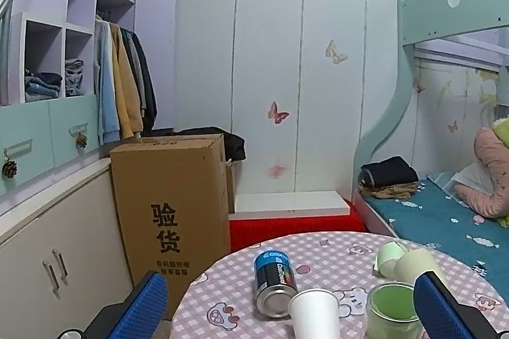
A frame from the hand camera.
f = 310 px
### ok so the blue can and the white paper cup, which one is further away from the camera in this shot
the blue can

### What's the blue can's width?
2.3 inches

### distance camera the pale green cups
18.8 inches

